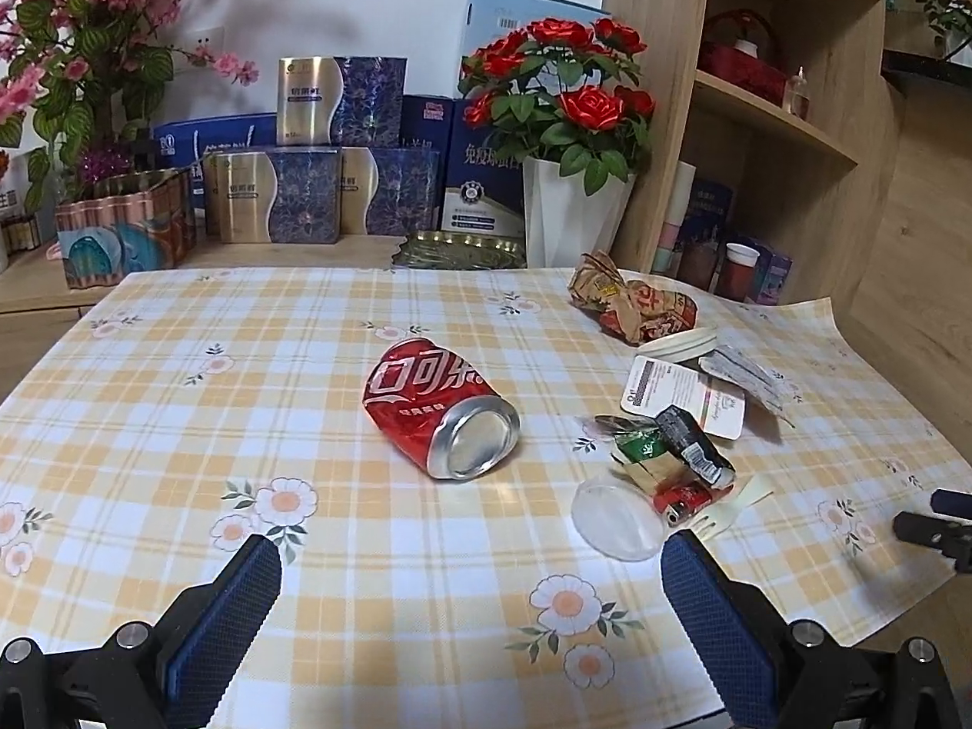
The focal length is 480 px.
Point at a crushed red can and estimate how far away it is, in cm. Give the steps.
Pixel: (425, 397)
Opposite edges: (383, 356), (495, 465)
Size in the image = √((495 - 383)² + (465 - 356)²) = 156 px
Actual size ≈ 10.5 cm
Depth = focal length · actual size / size in the image = 480 · 10.5 / 156 = 32.3 cm
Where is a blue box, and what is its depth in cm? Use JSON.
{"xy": [182, 140], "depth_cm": 68.1}
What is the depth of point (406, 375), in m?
0.311
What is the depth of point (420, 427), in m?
0.275
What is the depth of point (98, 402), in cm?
30.5
